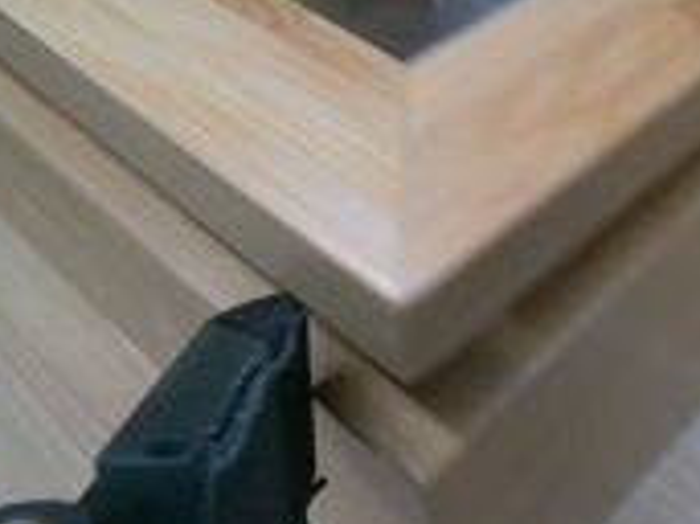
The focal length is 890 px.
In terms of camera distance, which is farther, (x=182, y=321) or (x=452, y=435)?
(x=182, y=321)

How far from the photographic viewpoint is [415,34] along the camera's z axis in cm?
16.1

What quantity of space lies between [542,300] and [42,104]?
0.09 metres

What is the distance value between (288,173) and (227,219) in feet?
0.04

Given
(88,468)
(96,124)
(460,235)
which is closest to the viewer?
(460,235)

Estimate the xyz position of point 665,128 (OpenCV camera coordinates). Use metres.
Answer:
(0.038, -0.016, 0.104)

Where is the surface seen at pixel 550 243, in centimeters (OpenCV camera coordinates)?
(2.3, -0.2, 10.0)

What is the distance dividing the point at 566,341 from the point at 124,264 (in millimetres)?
70

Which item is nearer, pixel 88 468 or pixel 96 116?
pixel 96 116

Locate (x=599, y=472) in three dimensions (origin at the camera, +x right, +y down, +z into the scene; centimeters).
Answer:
(4.2, 3.5, 14.3)

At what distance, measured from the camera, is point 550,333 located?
10.7 centimetres

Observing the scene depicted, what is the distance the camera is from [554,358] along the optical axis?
107 millimetres

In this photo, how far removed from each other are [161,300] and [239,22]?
48 millimetres

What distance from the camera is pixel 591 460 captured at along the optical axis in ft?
0.45

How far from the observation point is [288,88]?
11.0cm

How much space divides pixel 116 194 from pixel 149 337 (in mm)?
62

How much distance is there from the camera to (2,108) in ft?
0.50

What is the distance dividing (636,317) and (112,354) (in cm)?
12.8

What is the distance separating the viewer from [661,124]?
103 mm

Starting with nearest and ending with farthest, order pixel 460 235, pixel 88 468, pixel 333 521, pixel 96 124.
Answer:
1. pixel 460 235
2. pixel 96 124
3. pixel 333 521
4. pixel 88 468

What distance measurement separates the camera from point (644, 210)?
0.12 m

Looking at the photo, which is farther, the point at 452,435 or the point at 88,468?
the point at 88,468

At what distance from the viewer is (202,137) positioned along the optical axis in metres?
0.10
